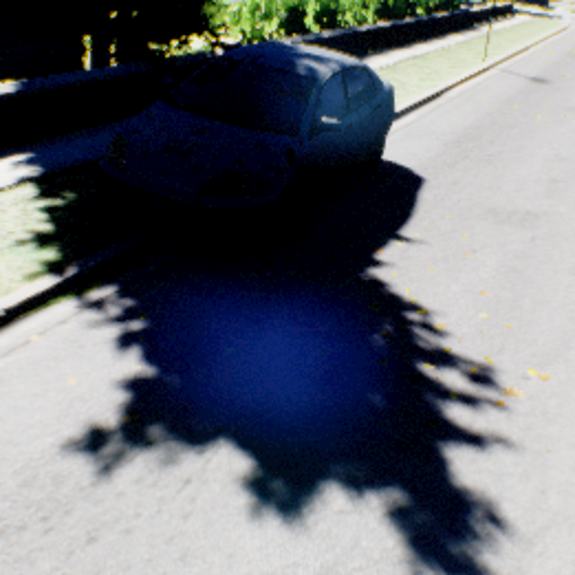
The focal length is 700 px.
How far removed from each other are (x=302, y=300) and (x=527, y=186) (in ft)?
16.4

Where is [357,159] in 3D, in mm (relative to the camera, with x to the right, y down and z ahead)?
(936, -1711, 9082)

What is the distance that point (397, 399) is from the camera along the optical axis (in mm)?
5007

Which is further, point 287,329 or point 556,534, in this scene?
point 287,329

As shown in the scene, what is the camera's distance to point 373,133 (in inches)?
363

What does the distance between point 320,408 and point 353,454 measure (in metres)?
0.49

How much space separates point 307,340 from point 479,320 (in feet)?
5.17

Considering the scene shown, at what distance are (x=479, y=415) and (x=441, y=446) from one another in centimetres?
48

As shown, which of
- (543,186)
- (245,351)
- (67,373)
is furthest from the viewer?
(543,186)

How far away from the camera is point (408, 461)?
14.6ft

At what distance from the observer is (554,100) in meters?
15.9

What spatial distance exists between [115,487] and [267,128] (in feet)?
13.9

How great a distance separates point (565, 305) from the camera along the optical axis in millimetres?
6475

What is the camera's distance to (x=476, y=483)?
4.31m

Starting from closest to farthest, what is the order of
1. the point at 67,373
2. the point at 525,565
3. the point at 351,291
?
the point at 525,565, the point at 67,373, the point at 351,291

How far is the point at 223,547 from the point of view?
378cm

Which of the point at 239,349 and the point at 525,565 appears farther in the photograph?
the point at 239,349

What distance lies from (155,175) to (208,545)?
381 centimetres

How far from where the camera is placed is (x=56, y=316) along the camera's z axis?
5761 millimetres

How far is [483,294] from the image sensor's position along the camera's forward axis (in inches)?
258

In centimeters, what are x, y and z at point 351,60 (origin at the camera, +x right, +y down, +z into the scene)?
(82, -290, 865)

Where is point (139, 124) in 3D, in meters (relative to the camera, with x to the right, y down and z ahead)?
(-1.51, -1.71, 7.18)

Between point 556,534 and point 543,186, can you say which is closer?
point 556,534
